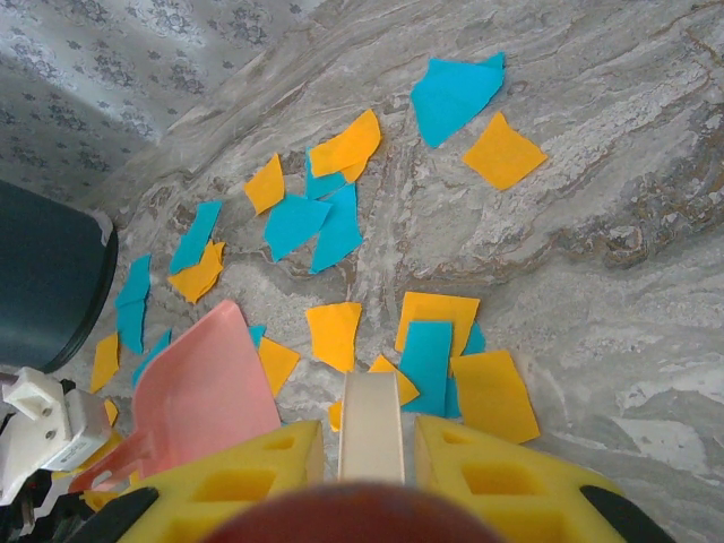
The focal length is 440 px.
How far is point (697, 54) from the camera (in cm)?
24.4
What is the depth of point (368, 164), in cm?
36.9
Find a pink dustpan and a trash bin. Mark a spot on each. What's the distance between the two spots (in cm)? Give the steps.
Pink dustpan: pixel (201, 396), depth ≈ 39.1 cm
Trash bin: pixel (59, 249), depth ≈ 54.2 cm
Difference in the image plane ≈ 27.1 cm
Depth difference = 54.2 − 39.1 = 15.1 cm
Straight-line distance = √(difference in the image plane² + depth difference²) = √(27.1² + 15.1²) = 31.0 cm
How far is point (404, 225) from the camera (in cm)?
32.5
